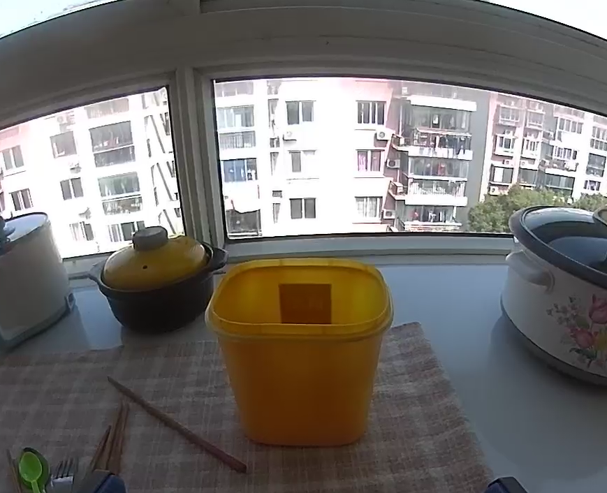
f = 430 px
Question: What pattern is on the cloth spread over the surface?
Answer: A checked pattern

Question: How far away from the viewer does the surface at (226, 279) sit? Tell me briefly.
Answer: The depth of the surface at (226, 279) is 39.1 cm.

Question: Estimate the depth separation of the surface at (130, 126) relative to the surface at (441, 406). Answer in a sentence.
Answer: Subtracting the depth of the surface at (441, 406) from that of the surface at (130, 126) gives 27.6 cm.

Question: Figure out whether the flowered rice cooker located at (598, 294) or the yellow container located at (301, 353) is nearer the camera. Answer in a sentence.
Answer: Of the yellow container located at (301, 353) and the flowered rice cooker located at (598, 294), the shallower in depth is the yellow container.

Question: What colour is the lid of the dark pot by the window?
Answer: The lid is yellow.

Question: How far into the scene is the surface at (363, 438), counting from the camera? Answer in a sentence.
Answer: Measured from the camera, the surface at (363, 438) is 38.8 cm away.

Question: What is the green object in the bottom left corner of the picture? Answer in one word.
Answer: Spoon

